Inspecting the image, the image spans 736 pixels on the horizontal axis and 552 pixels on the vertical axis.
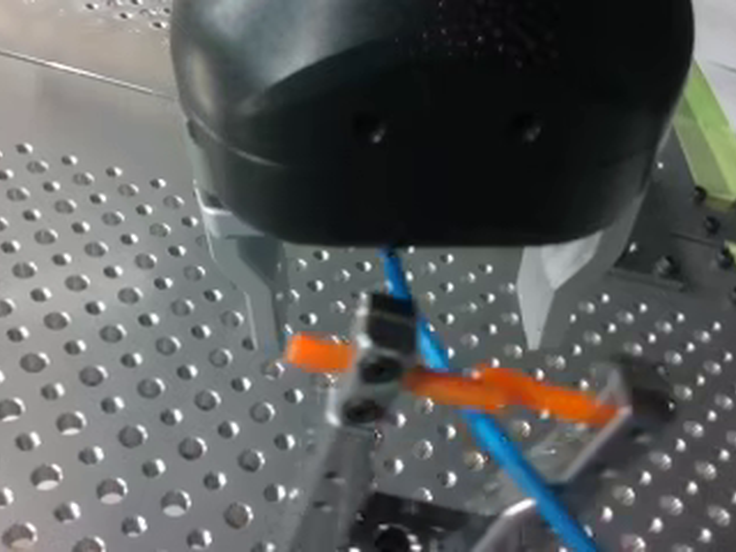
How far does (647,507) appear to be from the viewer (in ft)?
0.866

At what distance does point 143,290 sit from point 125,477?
0.081 meters

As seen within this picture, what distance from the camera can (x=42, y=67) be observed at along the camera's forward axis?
0.359 metres

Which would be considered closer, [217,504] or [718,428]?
[217,504]

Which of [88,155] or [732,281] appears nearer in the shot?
[88,155]

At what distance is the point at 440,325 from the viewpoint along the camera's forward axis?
303 mm

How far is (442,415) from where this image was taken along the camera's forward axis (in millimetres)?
269

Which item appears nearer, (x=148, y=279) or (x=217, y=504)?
(x=217, y=504)

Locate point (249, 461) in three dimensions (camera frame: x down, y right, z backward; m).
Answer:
(0.064, -0.041, -0.238)

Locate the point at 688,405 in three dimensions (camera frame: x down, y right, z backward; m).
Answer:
(0.057, 0.140, -0.308)

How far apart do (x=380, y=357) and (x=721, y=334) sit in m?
0.334

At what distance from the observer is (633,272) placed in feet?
1.182

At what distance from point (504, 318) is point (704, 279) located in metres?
0.132

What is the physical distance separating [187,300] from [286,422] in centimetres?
6.7

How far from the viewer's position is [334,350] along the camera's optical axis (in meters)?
0.068

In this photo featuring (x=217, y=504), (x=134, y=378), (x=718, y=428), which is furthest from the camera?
(x=718, y=428)

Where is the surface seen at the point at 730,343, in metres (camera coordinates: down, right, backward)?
(0.033, 0.177, -0.346)

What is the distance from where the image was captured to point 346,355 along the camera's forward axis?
68 millimetres

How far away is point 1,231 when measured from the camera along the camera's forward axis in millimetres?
278

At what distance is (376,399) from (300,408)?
19.1 cm

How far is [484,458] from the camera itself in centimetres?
26.0

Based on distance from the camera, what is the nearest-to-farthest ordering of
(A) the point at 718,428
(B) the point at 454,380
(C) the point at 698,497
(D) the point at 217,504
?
(B) the point at 454,380
(D) the point at 217,504
(C) the point at 698,497
(A) the point at 718,428
